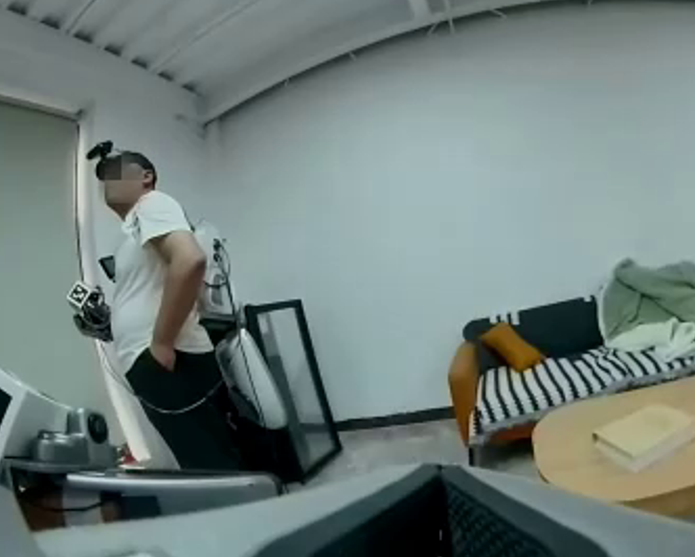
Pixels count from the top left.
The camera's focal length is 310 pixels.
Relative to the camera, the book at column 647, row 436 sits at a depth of 17.6 in.
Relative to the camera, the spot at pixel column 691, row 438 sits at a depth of 15.5 in.
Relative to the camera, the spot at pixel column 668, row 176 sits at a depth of 53.3 in.
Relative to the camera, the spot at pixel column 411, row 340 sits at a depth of 80.5 in.
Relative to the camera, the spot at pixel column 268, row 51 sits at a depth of 91.4 in.
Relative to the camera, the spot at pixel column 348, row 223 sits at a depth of 87.7 in.
